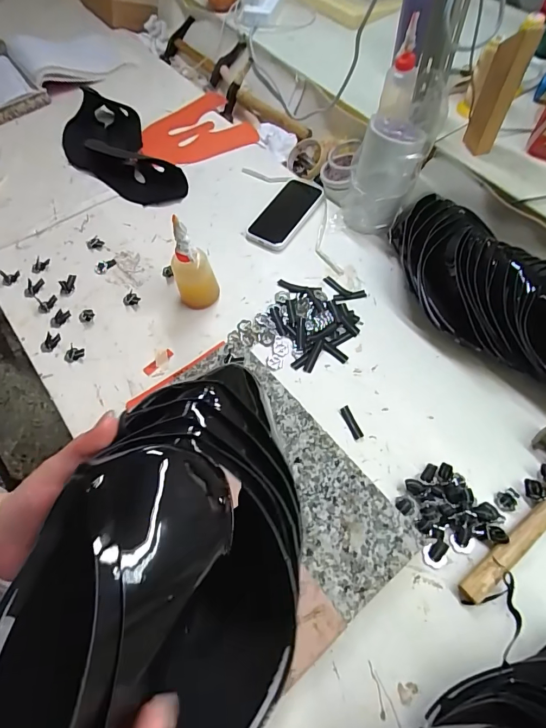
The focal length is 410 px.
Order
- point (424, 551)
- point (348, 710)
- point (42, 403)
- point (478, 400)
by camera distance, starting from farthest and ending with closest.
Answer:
1. point (42, 403)
2. point (478, 400)
3. point (424, 551)
4. point (348, 710)

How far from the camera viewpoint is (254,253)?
2.449 ft

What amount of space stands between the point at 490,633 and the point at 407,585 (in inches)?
3.70

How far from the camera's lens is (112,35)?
43.83 inches

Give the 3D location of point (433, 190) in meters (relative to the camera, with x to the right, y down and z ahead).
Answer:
(0.278, -0.300, 0.704)

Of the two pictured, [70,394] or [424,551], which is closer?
[424,551]

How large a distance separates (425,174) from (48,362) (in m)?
0.72

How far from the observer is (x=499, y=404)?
22.59 inches

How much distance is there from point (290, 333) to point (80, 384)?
1.114 feet

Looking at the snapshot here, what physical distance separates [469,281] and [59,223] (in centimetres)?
75.8

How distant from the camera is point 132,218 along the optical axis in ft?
2.63

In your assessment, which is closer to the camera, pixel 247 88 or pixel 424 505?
pixel 424 505

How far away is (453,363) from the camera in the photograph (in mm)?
609

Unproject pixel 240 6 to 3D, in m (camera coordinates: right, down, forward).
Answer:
(-0.078, -0.866, 0.984)

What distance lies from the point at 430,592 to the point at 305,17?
4.009 ft

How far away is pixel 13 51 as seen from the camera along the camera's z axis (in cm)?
104.6

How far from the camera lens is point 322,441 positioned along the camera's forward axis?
543mm

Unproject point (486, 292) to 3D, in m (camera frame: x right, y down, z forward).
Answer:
(0.290, -0.097, 0.554)

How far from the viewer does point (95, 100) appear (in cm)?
94.5

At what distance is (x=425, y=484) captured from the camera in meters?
0.52

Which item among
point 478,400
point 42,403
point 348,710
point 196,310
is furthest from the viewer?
point 42,403

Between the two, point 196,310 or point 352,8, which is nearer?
point 196,310

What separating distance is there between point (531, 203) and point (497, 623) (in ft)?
1.92
